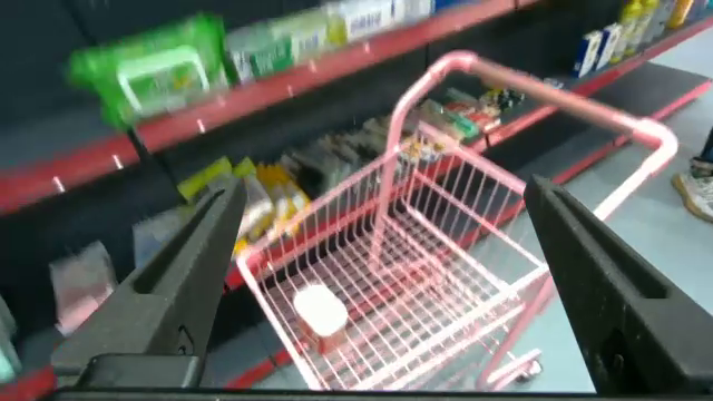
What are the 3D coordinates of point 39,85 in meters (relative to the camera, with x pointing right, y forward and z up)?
(-0.648, 0.763, 0.249)

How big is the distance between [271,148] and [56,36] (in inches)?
21.02

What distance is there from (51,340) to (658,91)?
8.145 ft

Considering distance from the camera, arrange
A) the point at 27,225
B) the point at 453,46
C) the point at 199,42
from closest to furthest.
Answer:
the point at 199,42 < the point at 27,225 < the point at 453,46

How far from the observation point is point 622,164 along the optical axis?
1617mm

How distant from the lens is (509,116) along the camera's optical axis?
46.81 inches

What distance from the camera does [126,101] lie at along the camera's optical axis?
0.570m

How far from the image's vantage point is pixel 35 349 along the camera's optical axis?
829 mm

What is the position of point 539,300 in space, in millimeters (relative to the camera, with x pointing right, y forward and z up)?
(274, 542, -140)

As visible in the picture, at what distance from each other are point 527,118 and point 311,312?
3.155 feet

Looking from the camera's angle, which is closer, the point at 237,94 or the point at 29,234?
the point at 237,94

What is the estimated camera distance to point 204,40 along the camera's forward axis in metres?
0.573

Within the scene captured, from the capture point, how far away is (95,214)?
968mm

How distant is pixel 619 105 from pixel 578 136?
0.321 metres

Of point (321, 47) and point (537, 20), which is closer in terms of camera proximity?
point (321, 47)

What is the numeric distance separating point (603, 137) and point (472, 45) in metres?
0.814

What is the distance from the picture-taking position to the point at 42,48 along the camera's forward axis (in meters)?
0.739

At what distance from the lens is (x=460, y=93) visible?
4.168 ft

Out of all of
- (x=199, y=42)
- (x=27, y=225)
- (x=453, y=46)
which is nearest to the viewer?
(x=199, y=42)

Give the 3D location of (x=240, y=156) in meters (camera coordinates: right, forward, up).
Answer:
(-0.327, 1.069, 0.139)

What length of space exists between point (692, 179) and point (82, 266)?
2.040m

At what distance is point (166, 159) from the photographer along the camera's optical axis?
0.975 m

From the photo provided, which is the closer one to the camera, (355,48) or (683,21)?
(355,48)
